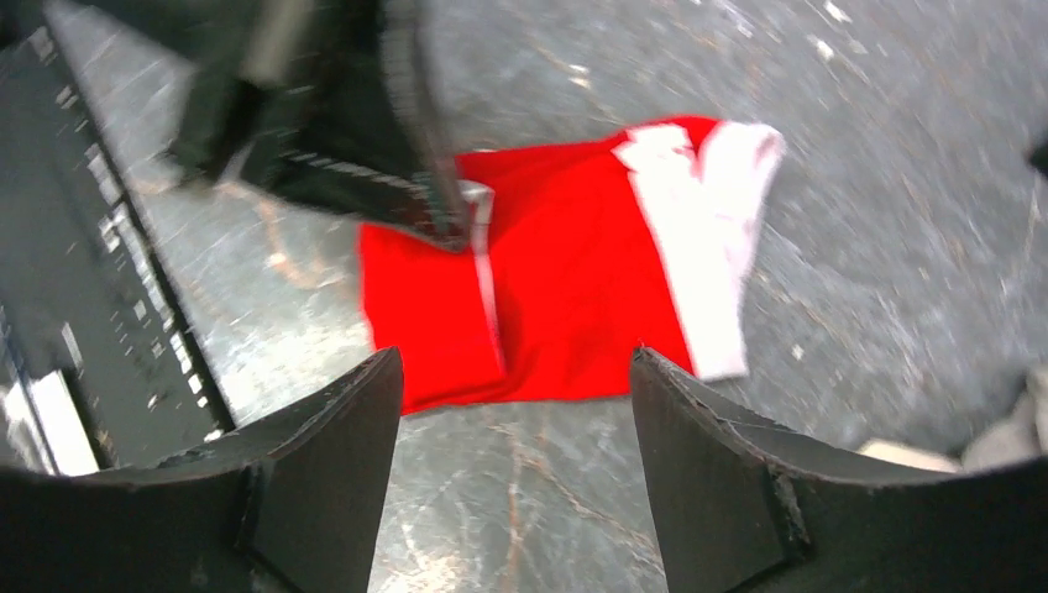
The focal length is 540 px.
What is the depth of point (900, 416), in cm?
23.2
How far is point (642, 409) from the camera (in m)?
0.135
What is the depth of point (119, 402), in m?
0.218
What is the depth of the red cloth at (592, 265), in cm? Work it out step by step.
Physical size: about 16.5 cm
Edge pixels: (364, 304), (754, 238)
Size in the image = sqrt((754 - 364)^2 + (304 - 238)^2) = 396 px
Distance from the camera = focal length * physical size / size in the image = 540 * 16.5 / 396 = 22.5 cm
